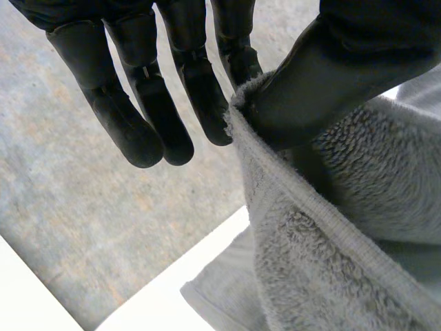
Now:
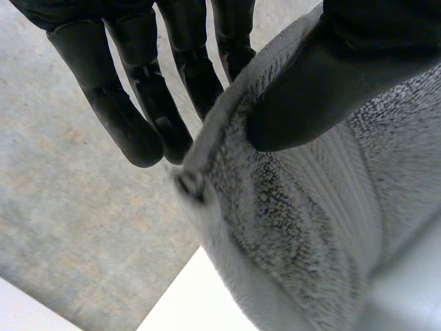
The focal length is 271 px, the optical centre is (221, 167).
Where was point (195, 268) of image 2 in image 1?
[187, 264]
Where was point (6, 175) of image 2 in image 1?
[18, 118]
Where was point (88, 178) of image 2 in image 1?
[98, 140]
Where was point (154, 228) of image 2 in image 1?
[154, 209]
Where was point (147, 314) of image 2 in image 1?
[126, 300]
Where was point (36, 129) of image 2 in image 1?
[57, 78]
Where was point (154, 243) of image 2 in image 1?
[151, 225]
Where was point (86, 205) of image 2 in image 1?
[89, 168]
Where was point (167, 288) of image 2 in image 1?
[154, 278]
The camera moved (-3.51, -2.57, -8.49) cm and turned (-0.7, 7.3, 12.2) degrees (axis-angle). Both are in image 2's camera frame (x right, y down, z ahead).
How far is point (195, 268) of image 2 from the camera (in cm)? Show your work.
Same point in image 1: (187, 264)
Lens distortion: small
Corrected for the turn = (187, 264) rotated by (0.7, -7.3, -12.2) degrees = (173, 271)
Disparity in x = 173 - 195 = -22 px
Pixels from centre = 173 - 221 = -48 px
Depth = (focal length × move right - pixels from centre × move ahead) / disparity = (271 × (-3.51) - (-48) × (-8.49)) / (-22) = (-951.21 - 407.52) / (-22) = -1358.73 / (-22) = 61.8 cm
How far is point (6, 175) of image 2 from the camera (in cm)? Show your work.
Same point in image 1: (18, 118)
Lens distortion: small
Corrected for the turn = (18, 118) rotated by (0.7, -7.3, -12.2) degrees = (-49, 162)
Disparity in x = -49 - 6 = -55 px
Pixels from centre = -49 - 221 = -270 px
Depth = (focal length × move right - pixels from centre × move ahead) / disparity = (271 × (-3.51) - (-270) × (-8.49)) / (-55) = (-951.21 - 2292.3) / (-55) = -3243.51 / (-55) = 59.0 cm
